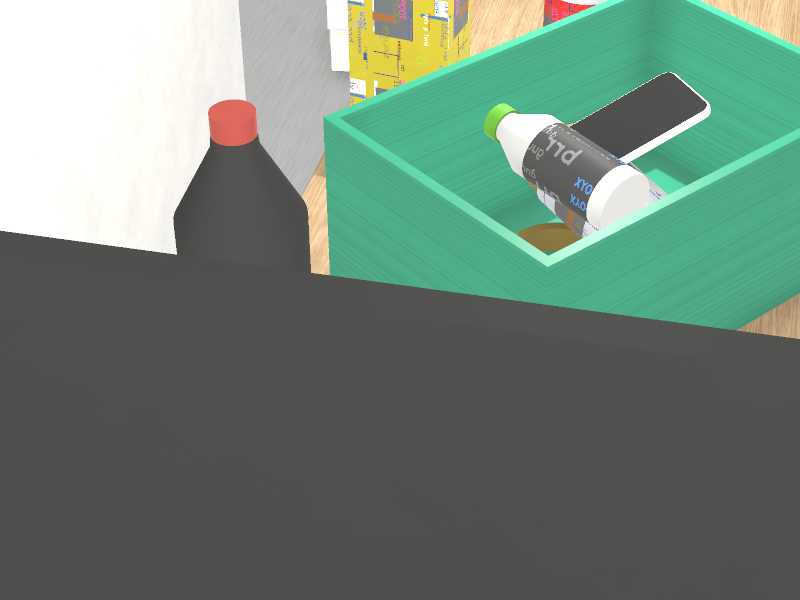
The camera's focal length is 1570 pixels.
> Say the depth of the bottle at pixel [568, 166].
[A] 2.2 metres [B] 0.7 metres [C] 4.1 metres [D] 1.2 metres
D
> The point at [467, 196] — depth?
[A] 4.1 metres [B] 2.4 metres [C] 1.4 metres [D] 7.0 metres
C
> Looking at this photo, what's the depth of the point at [638, 18]?
[A] 1.4 metres [B] 0.7 metres
A
> Say how far the point at [534, 12] is from the bottle at pixel [568, 166].
[A] 0.8 metres [B] 0.6 metres
B
> Between the point at [530, 195] and the point at [638, 18], how far is it?
[A] 0.2 metres [B] 0.7 metres [C] 0.1 metres [D] 0.4 metres
A
> Work out how far the point at [534, 12] is from the camera's viewpoint.
[A] 2.7 metres [B] 1.8 metres
B
> How far is the point at [522, 283] located from the point at [697, 284]?
[A] 0.2 metres [B] 0.8 metres [C] 0.3 metres [D] 0.5 metres
A
